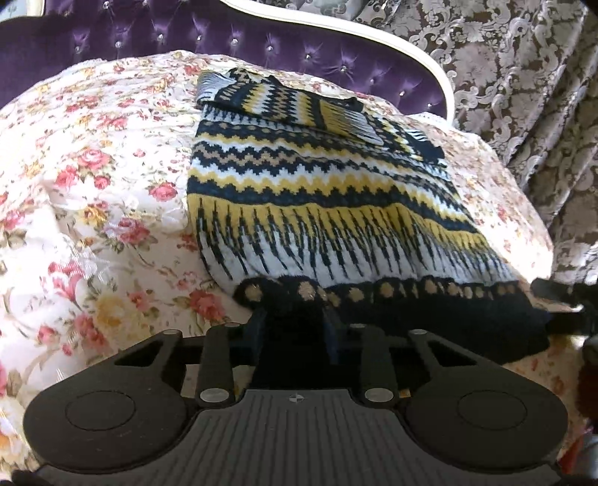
Not the pixel distance, the real one: how far is point column 477, row 86 from point column 404, row 92, in centimetres? Answer: 26.8
Estimate the camera's range to point column 240, row 115. I need it in centimetres. Answer: 30.4
In this image, is point column 477, row 86 over 26 cm away from the camera? Return a boolean. Answer: true
Would you say point column 108, row 171 or point column 404, row 92 is farther from the camera? Answer: point column 404, row 92
depth of point column 458, row 47
I need it in centimetres. Answer: 53.7
Hey, which is nearer the camera, point column 103, row 286 or point column 434, row 157? Answer: point column 103, row 286
